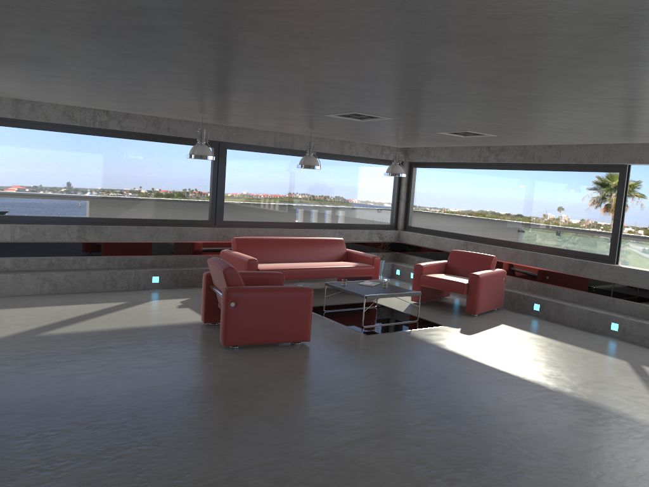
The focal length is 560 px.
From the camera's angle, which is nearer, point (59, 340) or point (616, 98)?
point (616, 98)

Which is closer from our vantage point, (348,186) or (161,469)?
(161,469)

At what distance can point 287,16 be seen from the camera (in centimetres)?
268

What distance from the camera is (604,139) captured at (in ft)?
22.4

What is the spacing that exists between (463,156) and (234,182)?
4.34m

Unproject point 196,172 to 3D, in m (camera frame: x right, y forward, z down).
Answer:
(-2.19, 9.63, -1.22)

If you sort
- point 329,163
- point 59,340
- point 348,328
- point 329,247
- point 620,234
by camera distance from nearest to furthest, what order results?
point 59,340 → point 348,328 → point 620,234 → point 329,247 → point 329,163

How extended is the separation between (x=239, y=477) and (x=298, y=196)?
7696 millimetres

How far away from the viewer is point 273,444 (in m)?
3.98

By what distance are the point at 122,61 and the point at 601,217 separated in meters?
7.41

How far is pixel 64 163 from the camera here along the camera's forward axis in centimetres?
846

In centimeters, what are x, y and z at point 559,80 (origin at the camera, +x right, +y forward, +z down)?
(154, 370, -107)

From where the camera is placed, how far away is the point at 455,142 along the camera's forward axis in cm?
880

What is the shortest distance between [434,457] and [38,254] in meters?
6.73

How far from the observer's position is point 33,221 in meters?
8.27

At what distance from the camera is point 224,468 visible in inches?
142

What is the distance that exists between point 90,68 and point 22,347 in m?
2.96

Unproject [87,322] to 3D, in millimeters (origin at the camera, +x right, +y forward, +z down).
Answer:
(-2854, 6776, 951)

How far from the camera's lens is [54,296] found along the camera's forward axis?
799 cm

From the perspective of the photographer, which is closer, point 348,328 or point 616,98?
point 616,98

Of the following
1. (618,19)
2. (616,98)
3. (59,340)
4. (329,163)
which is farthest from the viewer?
(329,163)

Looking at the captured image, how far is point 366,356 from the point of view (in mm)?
6207

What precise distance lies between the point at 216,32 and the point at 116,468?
2.70 meters
